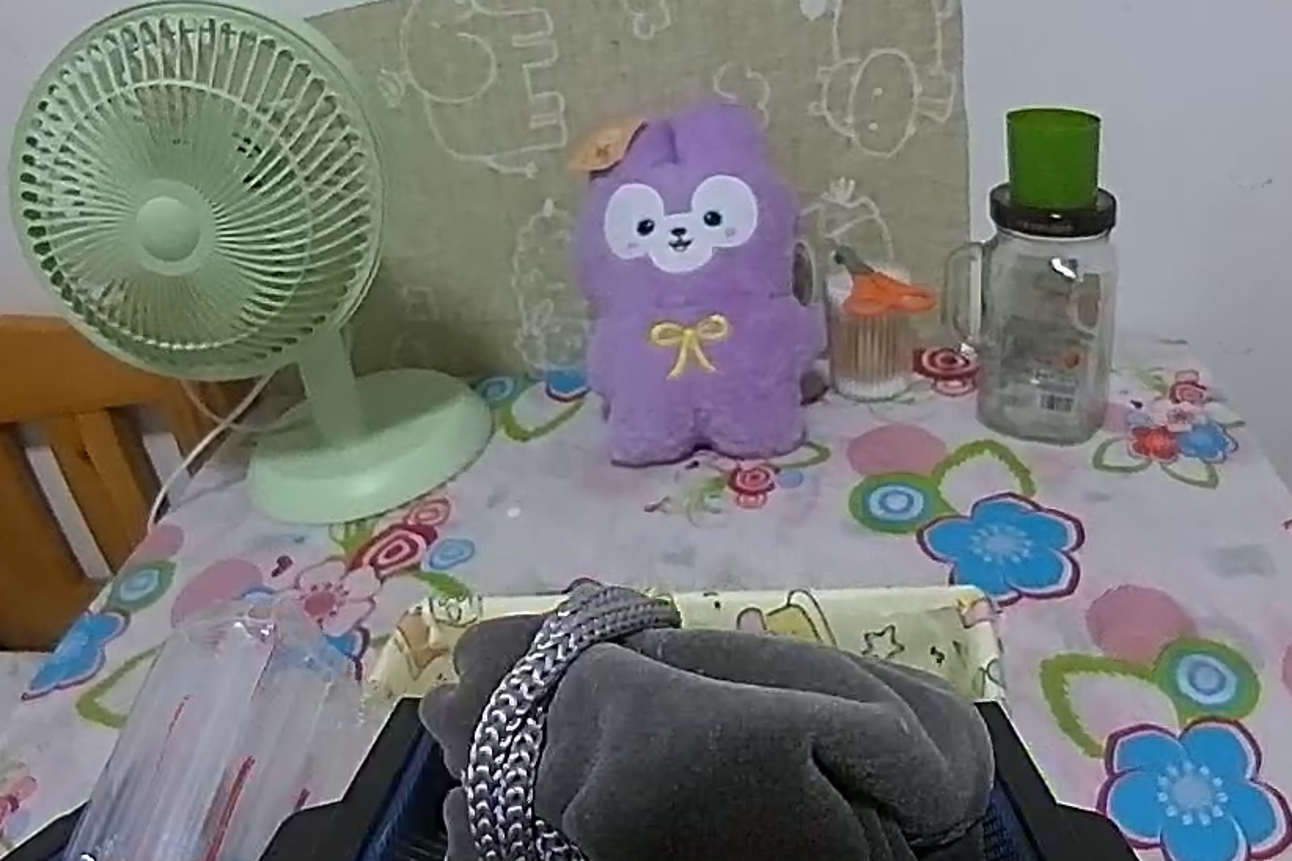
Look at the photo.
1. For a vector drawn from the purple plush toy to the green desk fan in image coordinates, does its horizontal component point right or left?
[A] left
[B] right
A
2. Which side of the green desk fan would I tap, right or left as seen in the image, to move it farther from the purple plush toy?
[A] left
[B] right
B
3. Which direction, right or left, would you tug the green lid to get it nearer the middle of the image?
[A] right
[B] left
B
